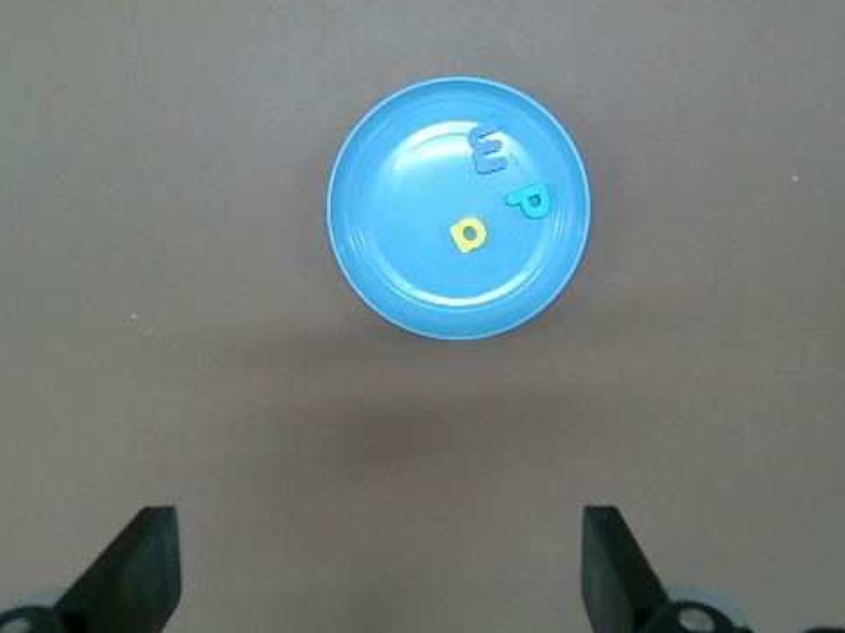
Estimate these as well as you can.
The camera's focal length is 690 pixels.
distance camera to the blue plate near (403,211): 53.2 cm
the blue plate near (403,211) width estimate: 19.9 cm
